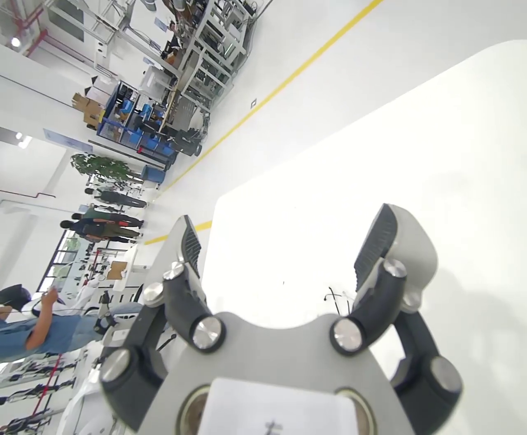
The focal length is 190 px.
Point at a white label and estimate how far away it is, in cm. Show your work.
Location: (239, 407)
Endpoints: (205, 406), (354, 406)
Size in the image = 354 − 205 = 149 px
True size ≈ 3.5 cm
Distance = focal length × true size / size in the image = 190 × 3.5 / 149 = 4.5 cm
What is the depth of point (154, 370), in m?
0.07
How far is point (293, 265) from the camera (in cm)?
47.3
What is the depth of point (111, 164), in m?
4.88
